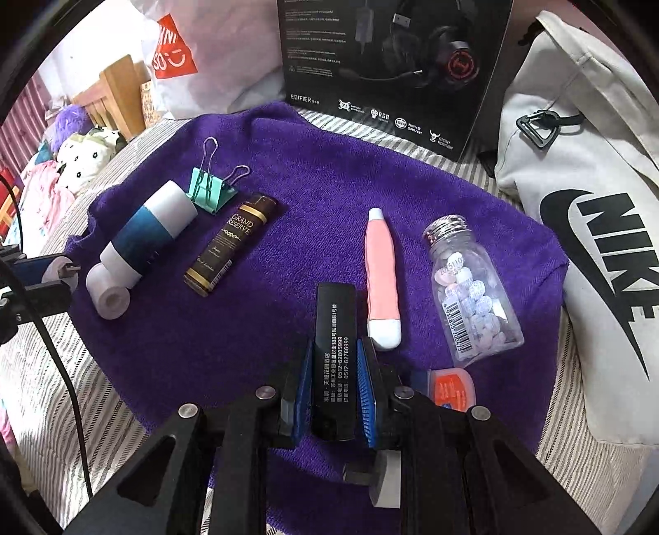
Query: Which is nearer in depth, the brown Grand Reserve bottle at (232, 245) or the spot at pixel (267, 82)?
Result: the brown Grand Reserve bottle at (232, 245)
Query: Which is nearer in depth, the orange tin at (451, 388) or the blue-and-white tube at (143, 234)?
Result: the orange tin
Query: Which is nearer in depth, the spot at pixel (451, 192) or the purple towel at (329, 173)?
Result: the spot at pixel (451, 192)
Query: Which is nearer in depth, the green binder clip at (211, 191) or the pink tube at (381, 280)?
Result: the pink tube
